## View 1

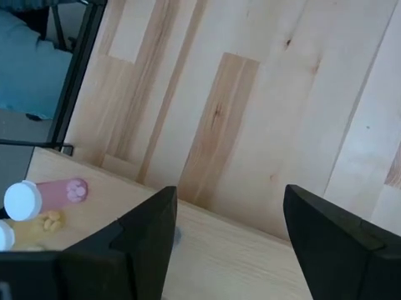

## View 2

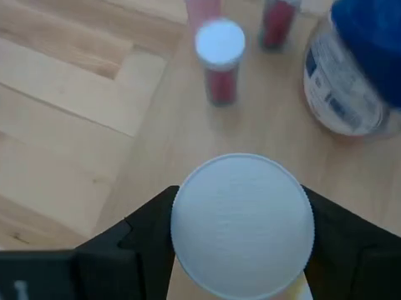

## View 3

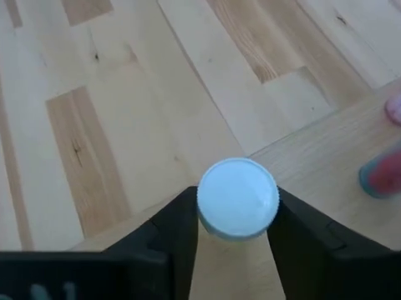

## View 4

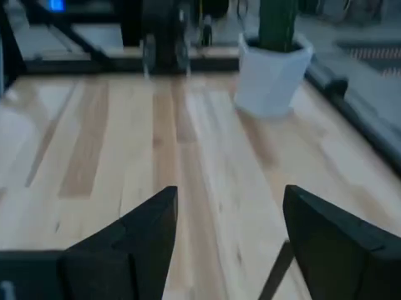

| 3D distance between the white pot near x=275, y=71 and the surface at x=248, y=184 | 0.224 m. |
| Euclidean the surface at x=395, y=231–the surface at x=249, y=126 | 0.287 m. |
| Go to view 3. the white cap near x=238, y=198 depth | 0.089 m. |
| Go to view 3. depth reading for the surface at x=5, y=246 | 0.197 m. |
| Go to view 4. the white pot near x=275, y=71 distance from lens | 0.495 m. |
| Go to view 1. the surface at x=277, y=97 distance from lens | 0.255 m. |
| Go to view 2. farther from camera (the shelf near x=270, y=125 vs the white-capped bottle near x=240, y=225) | The shelf. |
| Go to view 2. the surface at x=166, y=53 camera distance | 0.265 m. |
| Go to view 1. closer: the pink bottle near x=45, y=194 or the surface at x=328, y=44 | The pink bottle near x=45, y=194. |
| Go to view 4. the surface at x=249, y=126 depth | 0.526 m. |
